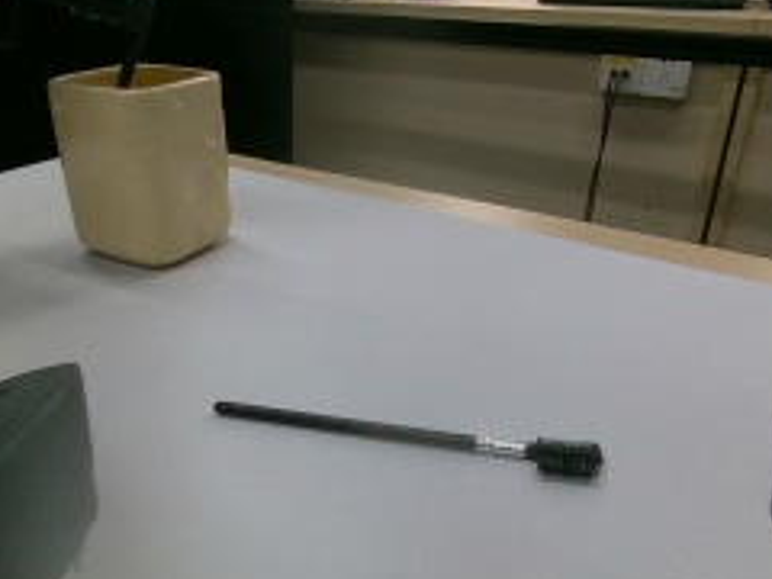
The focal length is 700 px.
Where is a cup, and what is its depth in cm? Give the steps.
Location: (139, 159)
Endpoints: (133, 81), (153, 263)
Span in the image = √((153 − 133)² + (263 − 81)²) = 183 px
Physical span ≈ 10.7 cm
Distance from the camera = focal length × physical span ÷ span in the image = 700 × 10.7 ÷ 183 = 40.9 cm
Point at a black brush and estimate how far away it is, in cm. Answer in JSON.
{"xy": [413, 432], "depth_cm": 29.0}
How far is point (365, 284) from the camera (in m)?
0.42
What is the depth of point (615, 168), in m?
1.50
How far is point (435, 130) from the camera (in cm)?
168.4
